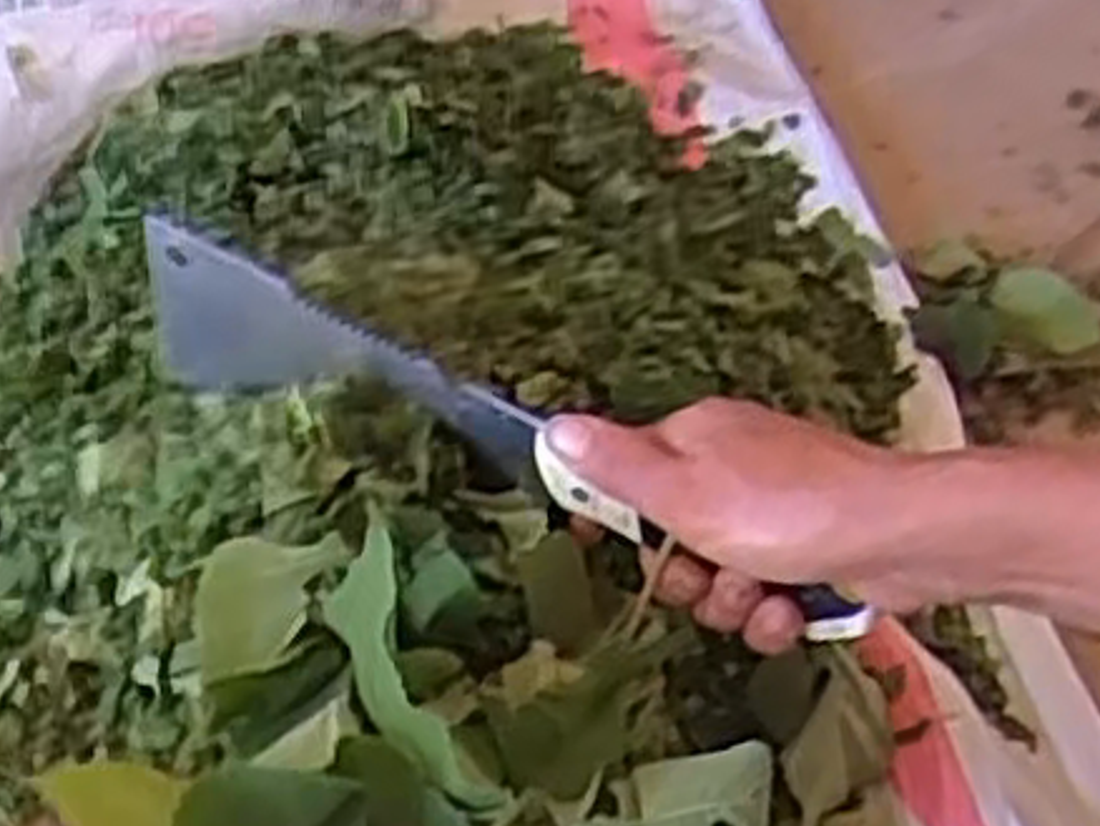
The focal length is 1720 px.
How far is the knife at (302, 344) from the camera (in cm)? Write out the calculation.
Opposite edges: (153, 288), (858, 638)
True size across the line of sight ≈ 28.5 cm
Size in pixels = √((858 − 153)² + (638 − 288)²) = 787 px
Depth = focal length × true size ÷ size in pixels = 1720 × 28.5 ÷ 787 = 62.3 cm
